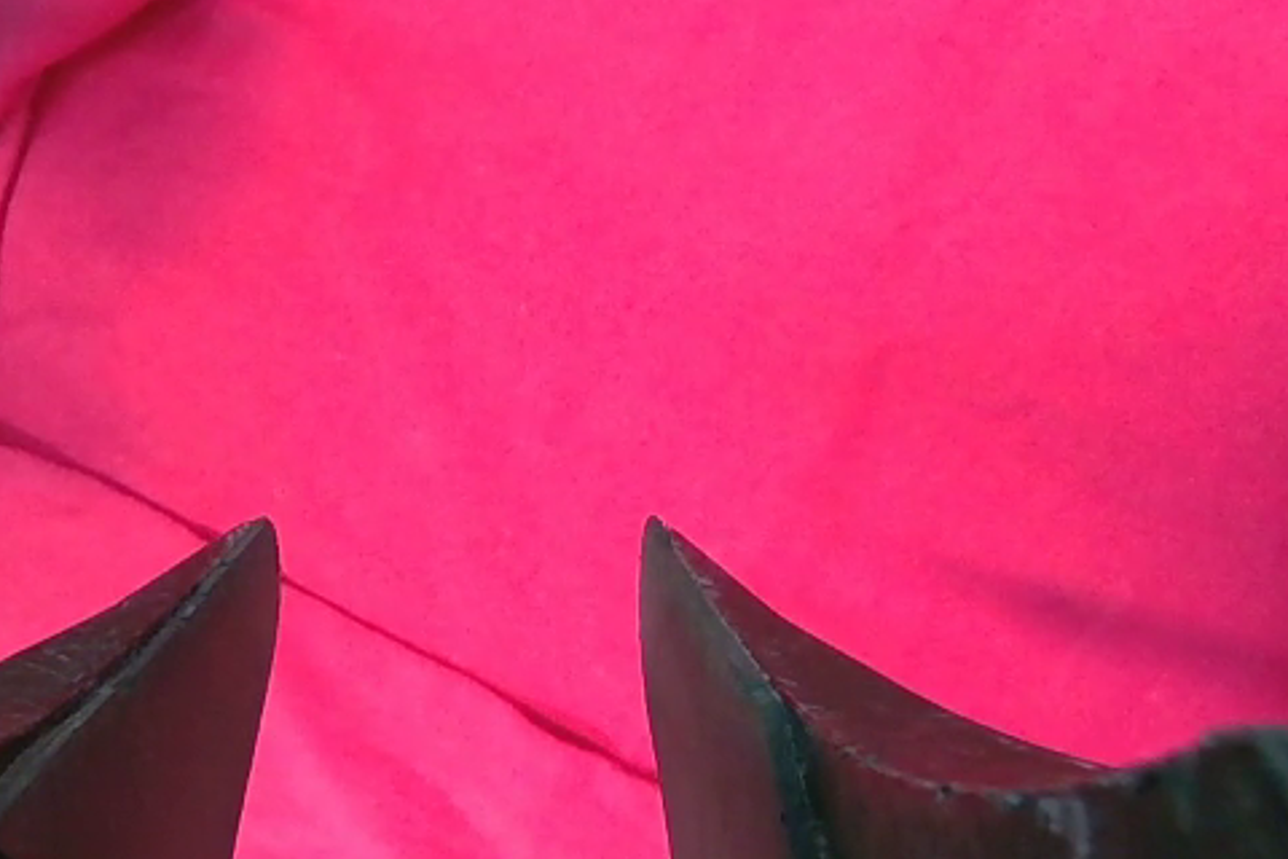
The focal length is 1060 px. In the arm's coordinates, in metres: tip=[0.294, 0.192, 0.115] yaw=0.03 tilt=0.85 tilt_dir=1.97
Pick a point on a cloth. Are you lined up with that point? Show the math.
Cloth: at (449, 175)
Going straight down, the gripper lands at: (643, 459)
Error right in the picture: about -0.049 m
Error up in the picture: about 0.067 m
Picture right, in the arm's axes = (cos(yaw), sin(yaw)) = (cos(0.03), sin(0.03)) = (1.000, 0.030)
Picture up, in the arm's axes = (-sin(yaw), cos(yaw)) = (-0.030, 1.000)
Move = error right * picture right + error up * picture up = -0.049 * (1.000, 0.030) + 0.067 * (-0.030, 1.000) = (-0.051, 0.066) m
Target = tip + move = (0.294, 0.192) + (-0.051, 0.066) = (0.243, 0.258) m
Distance to move = sqrt((-0.051)^2 + 0.066^2) = 0.083 m
Lined up (within 0.02 m)? 0.083 >= 0.02, so no
